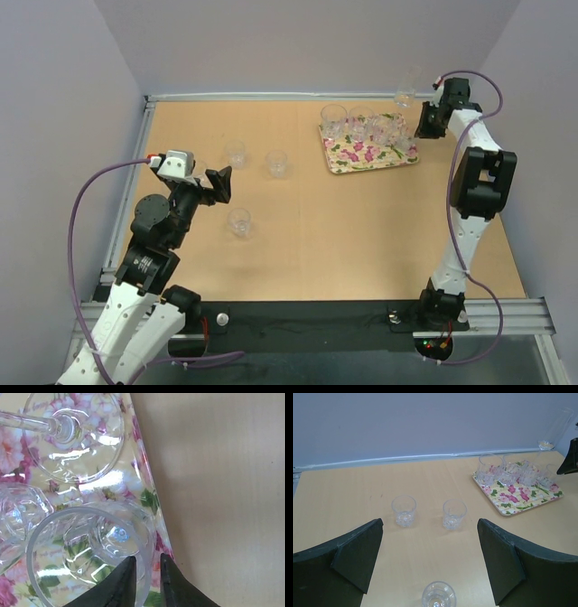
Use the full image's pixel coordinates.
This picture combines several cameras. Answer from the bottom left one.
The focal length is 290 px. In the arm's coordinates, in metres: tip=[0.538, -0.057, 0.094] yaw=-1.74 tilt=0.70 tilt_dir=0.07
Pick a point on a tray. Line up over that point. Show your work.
Tray: pixel (136, 465)
Spot straight below the gripper: (163, 540)
Gap right in the picture ≈ -0.019 m
Gap up in the picture ≈ 0.050 m
Picture right, in the arm's axes = (cos(yaw), sin(yaw)) = (cos(-1.74), sin(-1.74)) = (-0.168, -0.986)
Picture up, in the arm's axes = (-sin(yaw), cos(yaw)) = (0.986, -0.168)
Move = gap right * picture right + gap up * picture up = -0.019 * (-0.168, -0.986) + 0.050 * (0.986, -0.168) = (0.052, 0.010) m
Goal = tip + move = (0.538, -0.057) + (0.052, 0.010) = (0.590, -0.047) m
Distance to move = sqrt(0.052^2 + 0.010^2) = 0.053 m
Already lined up (within 0.02 m)? 0.053 >= 0.02, so no
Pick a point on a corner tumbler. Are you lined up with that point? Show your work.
Corner tumbler: pixel (88, 550)
Spot straight below the gripper: (163, 540)
Gap right in the picture ≈ -0.059 m
Gap up in the picture ≈ -0.013 m
Picture right, in the arm's axes = (cos(yaw), sin(yaw)) = (cos(-1.74), sin(-1.74)) = (-0.168, -0.986)
Picture up, in the arm's axes = (-sin(yaw), cos(yaw)) = (0.986, -0.168)
Move = gap right * picture right + gap up * picture up = -0.059 * (-0.168, -0.986) + (-0.013) * (0.986, -0.168) = (-0.003, 0.060) m
Goal = tip + move = (0.538, -0.057) + (-0.003, 0.060) = (0.535, 0.003) m
Distance to move = sqrt((-0.003)^2 + 0.060^2) = 0.060 m
Lined up (within 0.02 m)? 0.060 >= 0.02, so no
